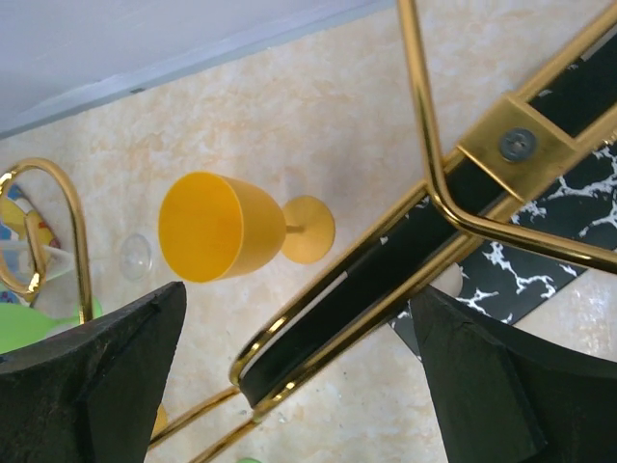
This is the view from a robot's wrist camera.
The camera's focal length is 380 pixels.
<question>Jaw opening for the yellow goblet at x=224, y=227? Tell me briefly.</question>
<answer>The true width of the yellow goblet at x=224, y=227 is 7.0 centimeters.</answer>
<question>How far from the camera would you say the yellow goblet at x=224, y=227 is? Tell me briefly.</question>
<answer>The range from the camera to the yellow goblet at x=224, y=227 is 33.4 centimeters.</answer>
